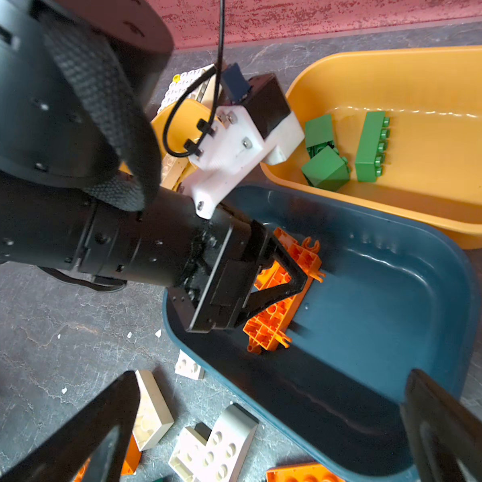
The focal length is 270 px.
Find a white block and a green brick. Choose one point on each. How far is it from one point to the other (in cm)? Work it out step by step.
White block: pixel (154, 420), depth: about 27.3 cm
Green brick: pixel (371, 151), depth: about 27.2 cm
Offset across the image: about 33.5 cm
Depth offset = 27.3 - 27.2 = 0.1 cm
Straight-line distance = sqrt(offset across the image^2 + depth offset^2) = sqrt(33.5^2 + 0.1^2) = 33.5 cm
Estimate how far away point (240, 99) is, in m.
0.17
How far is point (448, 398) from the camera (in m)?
0.08
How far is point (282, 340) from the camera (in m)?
0.25
